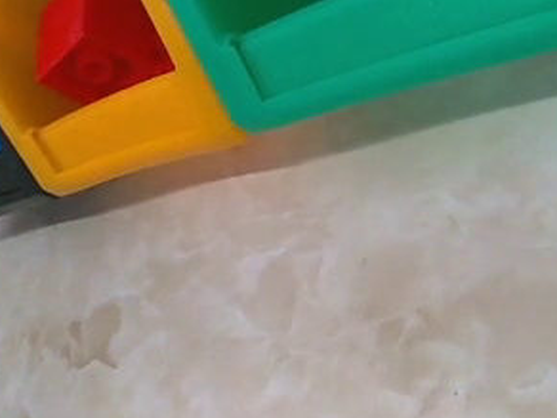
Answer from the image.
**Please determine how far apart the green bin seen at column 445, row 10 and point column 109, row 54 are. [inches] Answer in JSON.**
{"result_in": 5.8}

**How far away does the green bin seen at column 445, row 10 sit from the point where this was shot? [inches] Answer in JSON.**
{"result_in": 6.8}

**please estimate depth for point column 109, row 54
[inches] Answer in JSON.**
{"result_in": 11.0}

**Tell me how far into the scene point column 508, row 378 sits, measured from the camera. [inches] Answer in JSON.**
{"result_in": 6.9}

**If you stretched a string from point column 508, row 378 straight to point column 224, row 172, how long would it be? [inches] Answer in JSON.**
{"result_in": 5.6}

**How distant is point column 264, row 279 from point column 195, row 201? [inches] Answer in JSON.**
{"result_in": 2.2}

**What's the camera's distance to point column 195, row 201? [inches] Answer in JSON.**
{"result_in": 11.5}

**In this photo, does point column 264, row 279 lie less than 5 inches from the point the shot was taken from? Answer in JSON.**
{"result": false}

